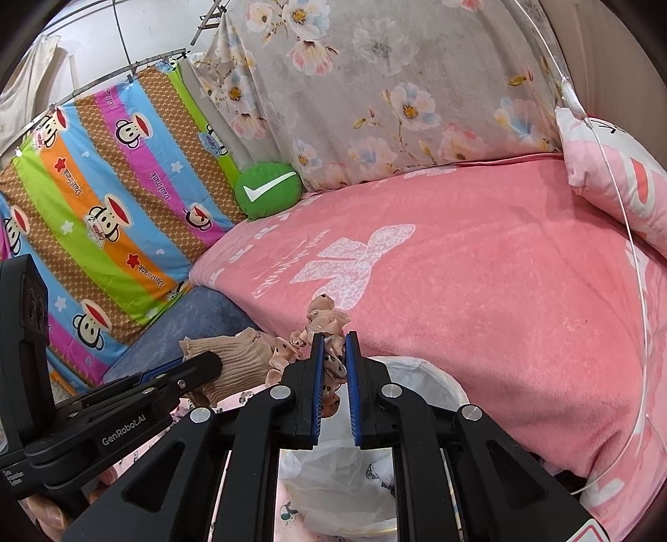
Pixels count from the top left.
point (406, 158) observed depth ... 832 millimetres
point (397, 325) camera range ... 356 millimetres
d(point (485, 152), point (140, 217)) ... 1340 millimetres
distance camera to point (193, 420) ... 61 millimetres
